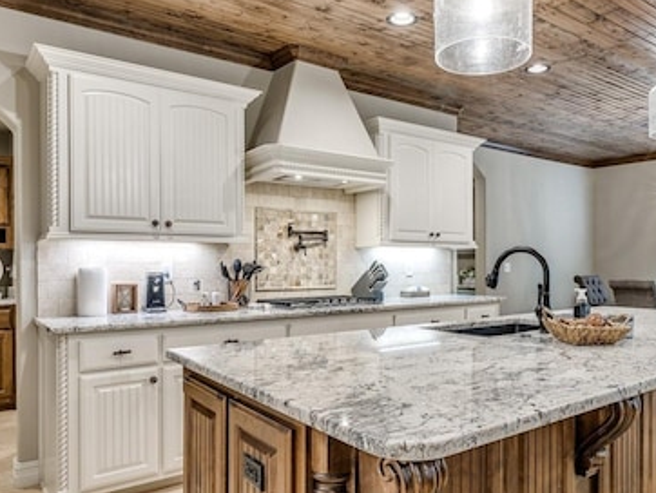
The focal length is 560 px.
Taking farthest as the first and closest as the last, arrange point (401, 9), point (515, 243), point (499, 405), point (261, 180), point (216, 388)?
point (515, 243), point (261, 180), point (401, 9), point (216, 388), point (499, 405)

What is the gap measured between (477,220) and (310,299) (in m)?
3.38

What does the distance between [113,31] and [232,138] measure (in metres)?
0.93

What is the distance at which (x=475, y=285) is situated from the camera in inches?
270

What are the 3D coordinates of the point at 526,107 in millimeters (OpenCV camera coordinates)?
(1936, -1340, 5300)

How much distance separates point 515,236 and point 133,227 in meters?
5.16

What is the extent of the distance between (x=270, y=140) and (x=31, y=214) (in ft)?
4.87

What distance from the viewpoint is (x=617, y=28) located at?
3.46 metres

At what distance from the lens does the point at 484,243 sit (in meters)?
6.81

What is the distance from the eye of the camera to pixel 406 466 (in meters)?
1.16

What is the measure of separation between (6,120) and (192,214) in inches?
44.3

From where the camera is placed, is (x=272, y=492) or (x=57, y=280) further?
(x=57, y=280)

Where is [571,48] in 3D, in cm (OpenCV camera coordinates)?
(171, -138, 380)

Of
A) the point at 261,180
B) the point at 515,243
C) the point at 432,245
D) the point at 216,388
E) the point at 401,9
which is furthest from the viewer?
the point at 515,243

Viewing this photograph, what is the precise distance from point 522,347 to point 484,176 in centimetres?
510

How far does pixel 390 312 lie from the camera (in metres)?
4.06

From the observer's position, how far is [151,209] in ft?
11.4

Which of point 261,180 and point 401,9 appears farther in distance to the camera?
point 261,180

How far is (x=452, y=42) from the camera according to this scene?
5.94 feet

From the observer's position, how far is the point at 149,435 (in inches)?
123

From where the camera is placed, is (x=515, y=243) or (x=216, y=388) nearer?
(x=216, y=388)

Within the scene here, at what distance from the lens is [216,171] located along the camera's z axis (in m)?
3.73

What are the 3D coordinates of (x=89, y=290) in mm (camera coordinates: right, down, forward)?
(-1356, 263, 3387)
